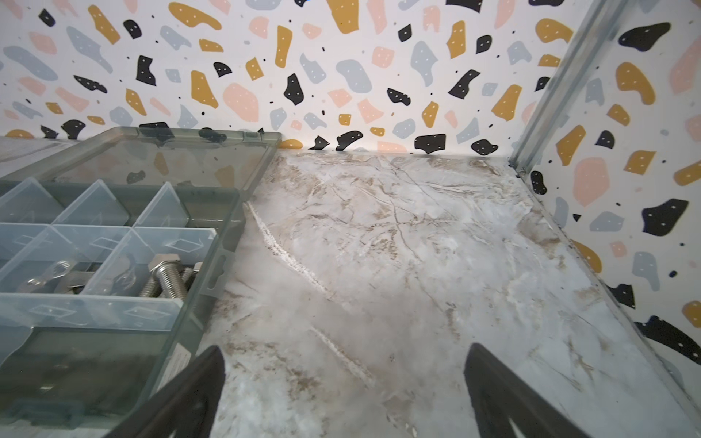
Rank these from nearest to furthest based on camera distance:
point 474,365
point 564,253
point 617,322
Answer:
point 474,365, point 617,322, point 564,253

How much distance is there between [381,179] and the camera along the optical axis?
1.225ft

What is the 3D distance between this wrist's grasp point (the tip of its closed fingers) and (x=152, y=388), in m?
0.136

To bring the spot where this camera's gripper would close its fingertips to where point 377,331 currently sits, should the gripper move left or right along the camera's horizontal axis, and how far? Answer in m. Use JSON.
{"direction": "right", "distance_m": 0.029}

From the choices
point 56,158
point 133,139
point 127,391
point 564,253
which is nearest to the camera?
point 127,391

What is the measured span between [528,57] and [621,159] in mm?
177

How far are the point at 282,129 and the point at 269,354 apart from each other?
1.148ft

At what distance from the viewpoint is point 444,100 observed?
0.400m

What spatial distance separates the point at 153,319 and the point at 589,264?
508 millimetres

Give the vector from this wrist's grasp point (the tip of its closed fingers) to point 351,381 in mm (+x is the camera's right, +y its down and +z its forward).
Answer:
(5, 71, 100)

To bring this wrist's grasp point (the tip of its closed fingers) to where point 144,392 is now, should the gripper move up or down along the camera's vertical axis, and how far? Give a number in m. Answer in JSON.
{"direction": "down", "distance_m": 0.047}

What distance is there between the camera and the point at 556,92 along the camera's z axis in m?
0.364

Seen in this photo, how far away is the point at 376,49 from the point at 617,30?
0.990 ft

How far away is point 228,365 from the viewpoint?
0.657 ft

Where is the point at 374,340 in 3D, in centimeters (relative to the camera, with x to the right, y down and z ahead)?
(2.6, 10.1, 21.7)

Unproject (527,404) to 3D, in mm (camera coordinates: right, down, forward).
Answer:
(49, 47, 65)

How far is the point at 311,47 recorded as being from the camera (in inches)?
14.08

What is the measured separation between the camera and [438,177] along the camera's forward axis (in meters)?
0.381

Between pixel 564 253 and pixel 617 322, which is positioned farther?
pixel 564 253

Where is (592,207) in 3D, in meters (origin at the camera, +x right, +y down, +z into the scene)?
(0.338, -0.013, 0.334)

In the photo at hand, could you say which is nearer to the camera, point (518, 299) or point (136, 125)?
point (518, 299)

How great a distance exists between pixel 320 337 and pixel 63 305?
0.196m

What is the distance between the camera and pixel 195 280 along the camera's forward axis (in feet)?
0.641

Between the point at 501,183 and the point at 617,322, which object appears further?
the point at 501,183

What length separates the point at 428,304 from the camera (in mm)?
240

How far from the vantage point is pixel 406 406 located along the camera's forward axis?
0.185 meters

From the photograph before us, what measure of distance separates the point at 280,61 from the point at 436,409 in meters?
0.432
